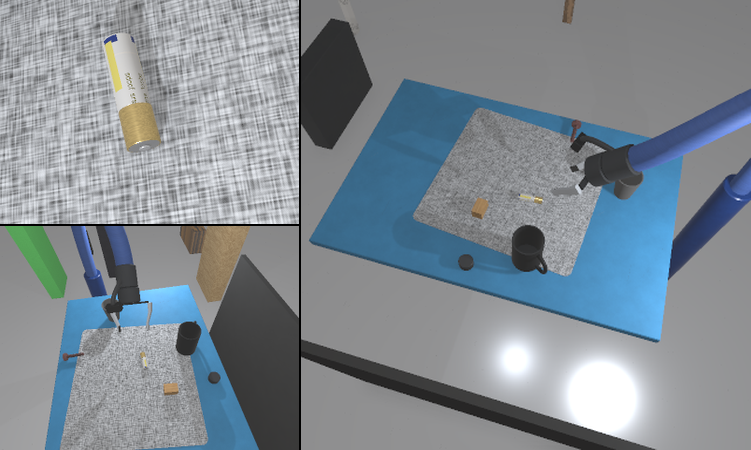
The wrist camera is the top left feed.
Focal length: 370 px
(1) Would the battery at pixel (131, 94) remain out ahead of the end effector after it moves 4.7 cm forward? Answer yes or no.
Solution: Yes.
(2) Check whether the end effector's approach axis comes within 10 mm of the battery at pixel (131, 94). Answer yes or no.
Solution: No.
